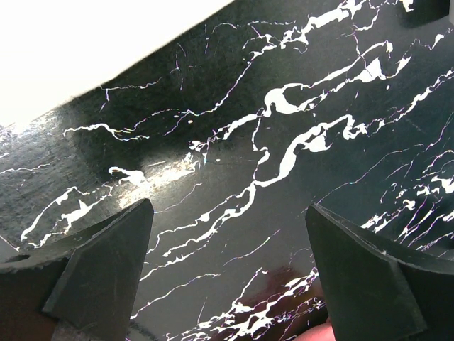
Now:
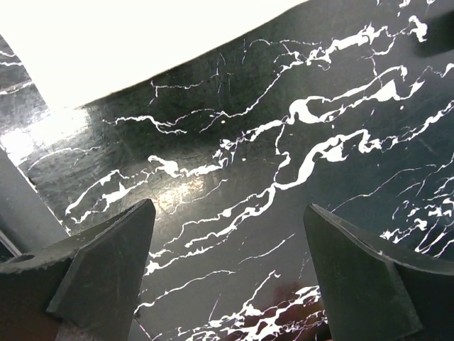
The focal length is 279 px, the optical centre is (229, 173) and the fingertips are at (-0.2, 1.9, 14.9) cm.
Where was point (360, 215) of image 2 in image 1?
[347, 203]
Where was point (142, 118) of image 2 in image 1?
[94, 126]
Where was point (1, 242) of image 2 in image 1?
out of view
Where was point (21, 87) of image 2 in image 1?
out of view
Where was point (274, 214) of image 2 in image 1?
[256, 213]
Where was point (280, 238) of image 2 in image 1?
[265, 235]
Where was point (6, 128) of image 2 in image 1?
out of view
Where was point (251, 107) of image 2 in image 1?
[221, 102]
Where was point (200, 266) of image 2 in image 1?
[182, 273]
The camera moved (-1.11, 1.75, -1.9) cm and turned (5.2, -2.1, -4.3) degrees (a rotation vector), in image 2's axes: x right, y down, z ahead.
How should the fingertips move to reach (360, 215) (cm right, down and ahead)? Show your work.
Match in image 1: (347, 203)
Lens distortion: small
With the camera's turn undone = (347, 203) rotated by (-5.2, 2.1, 4.3) degrees = (358, 239)
Disparity in y = 239 - 215 = 24 px
Pixels from centre = 239 - 173 = 66 px
Depth = (focal length * move down - pixels from centre * move ahead) / disparity = (279 * 1.75 - 66 * (-1.9)) / 24 = (488.25 - (-125.4)) / 24 = 613.65 / 24 = 25.6 cm
Right of the camera = (x - centre x) * depth / focal length = (360 - 229) * 25.6 / 279 = 12.0 cm
Down from the camera = (y - centre y) * depth / focal length = (215 - 173) * 25.6 / 279 = 3.9 cm
From the fingertips = (right, down, depth) - fingertips = (12.0, 3.9, 25.6) - (-0.2, 1.9, 14.9) = (12.2, 2.0, 10.7) cm
Would closing now pinch that exact spot? no
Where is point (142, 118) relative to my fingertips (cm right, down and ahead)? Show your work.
Match in image 1: (94, 126)
Lens distortion: small
With the camera's turn undone = (94, 126) rotated by (-5.2, 2.1, 4.3) degrees = (111, 143)
Disparity in x = 111 - 142 = -31 px
Pixels from centre = 111 - 229 = -118 px
Depth = (focal length * move right - pixels from centre * move ahead) / disparity = (279 * (-1.11) - (-118) * (-1.9)) / (-31) = (-309.69 - 224.2) / (-31) = -533.89 / (-31) = 17.2 cm
Right of the camera = (x - centre x) * depth / focal length = (142 - 229) * 17.2 / 279 = -5.4 cm
Down from the camera = (y - centre y) * depth / focal length = (118 - 173) * 17.2 / 279 = -3.4 cm
From the fingertips = (right, down, depth) - fingertips = (-5.4, -3.4, 17.2) - (-0.2, 1.9, 14.9) = (-5.2, -5.3, 2.3) cm
Would closing now pinch that exact spot? no
